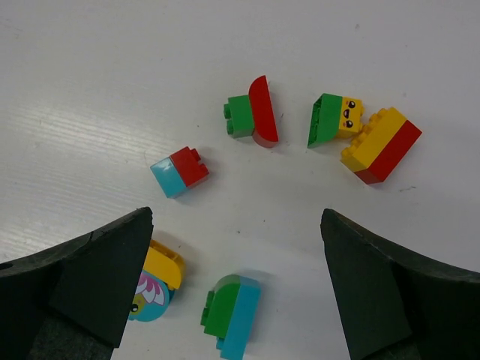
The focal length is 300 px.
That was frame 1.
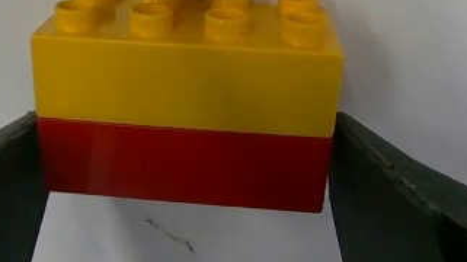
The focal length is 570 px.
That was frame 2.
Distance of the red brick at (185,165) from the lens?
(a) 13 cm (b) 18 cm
a
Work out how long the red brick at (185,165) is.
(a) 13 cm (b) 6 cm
b
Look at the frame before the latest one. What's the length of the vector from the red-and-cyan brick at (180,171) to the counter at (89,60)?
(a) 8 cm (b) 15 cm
b
